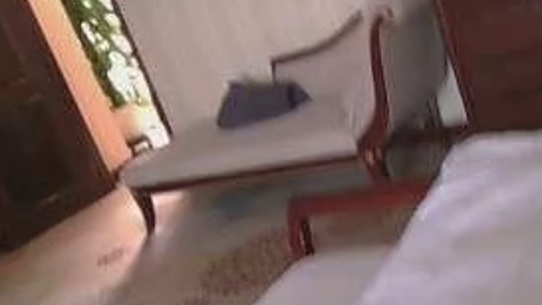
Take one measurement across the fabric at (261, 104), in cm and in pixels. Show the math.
True span ≈ 42.3 cm
Opposite edges: (221, 104), (298, 104)
Span in pixels = 298 − 221 = 77 px
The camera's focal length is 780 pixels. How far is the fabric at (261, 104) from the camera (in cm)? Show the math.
Depth = focal length × true span / span in pixels = 780 × 42.3 / 77 = 428.5 cm
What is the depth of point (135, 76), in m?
4.924
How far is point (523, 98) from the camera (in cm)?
328.4
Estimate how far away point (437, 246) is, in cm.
147.6
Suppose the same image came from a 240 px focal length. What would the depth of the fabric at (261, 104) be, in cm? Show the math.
Depth = focal length × true span / span in pixels = 240 × 42.3 / 77 = 131.8 cm
